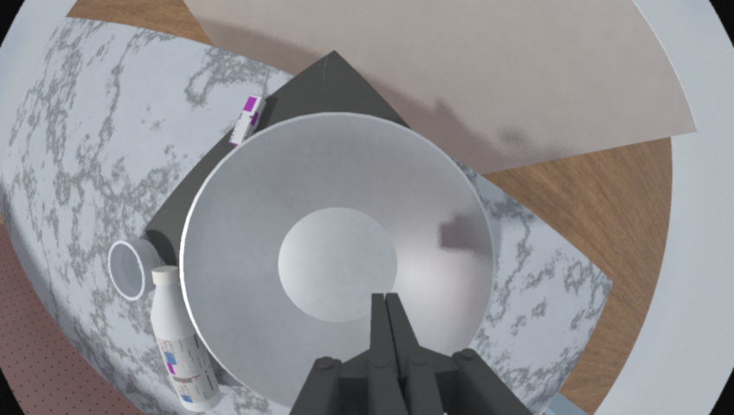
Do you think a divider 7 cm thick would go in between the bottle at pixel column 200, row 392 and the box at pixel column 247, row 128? Yep.
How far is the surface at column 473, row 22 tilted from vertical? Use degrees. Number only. 0
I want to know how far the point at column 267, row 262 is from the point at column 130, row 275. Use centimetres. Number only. 20
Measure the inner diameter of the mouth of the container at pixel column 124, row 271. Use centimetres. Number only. 6
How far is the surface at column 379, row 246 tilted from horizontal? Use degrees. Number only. 0
